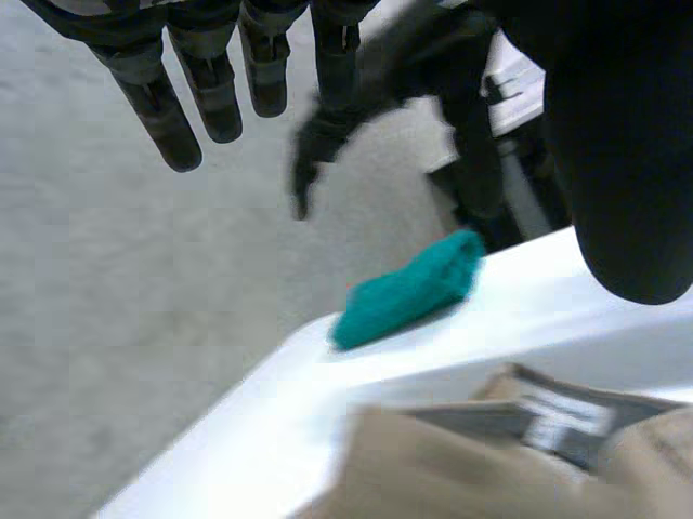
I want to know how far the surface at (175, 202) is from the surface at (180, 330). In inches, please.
Around 9.5 inches, point to point.
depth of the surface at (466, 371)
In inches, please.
Maybe 15.1 inches.
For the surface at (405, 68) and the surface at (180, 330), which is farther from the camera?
The surface at (180, 330) is more distant.
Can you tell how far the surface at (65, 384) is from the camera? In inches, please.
Estimated at 22.4 inches.
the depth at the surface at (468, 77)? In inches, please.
Estimated at 8.6 inches.
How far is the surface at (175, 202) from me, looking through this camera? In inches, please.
I'd say 31.1 inches.
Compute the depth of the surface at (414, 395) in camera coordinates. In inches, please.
About 15.5 inches from the camera.
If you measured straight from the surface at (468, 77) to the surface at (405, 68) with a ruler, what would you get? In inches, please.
About 1.3 inches.
